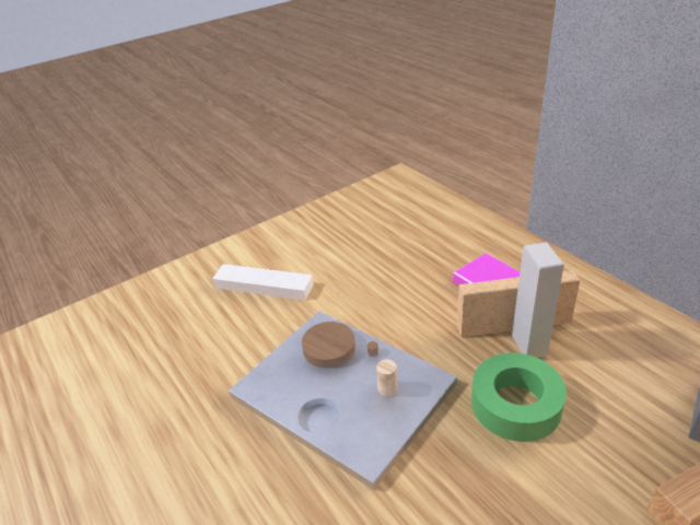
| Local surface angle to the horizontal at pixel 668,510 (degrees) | 89 |
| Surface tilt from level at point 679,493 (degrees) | 0 |
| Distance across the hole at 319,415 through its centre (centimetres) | 3 |
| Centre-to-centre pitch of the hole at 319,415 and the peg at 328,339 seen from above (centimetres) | 6 |
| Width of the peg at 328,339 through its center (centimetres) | 4 |
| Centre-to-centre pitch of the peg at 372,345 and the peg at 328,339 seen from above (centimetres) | 3 |
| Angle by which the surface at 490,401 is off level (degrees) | 1 |
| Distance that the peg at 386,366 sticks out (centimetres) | 2 |
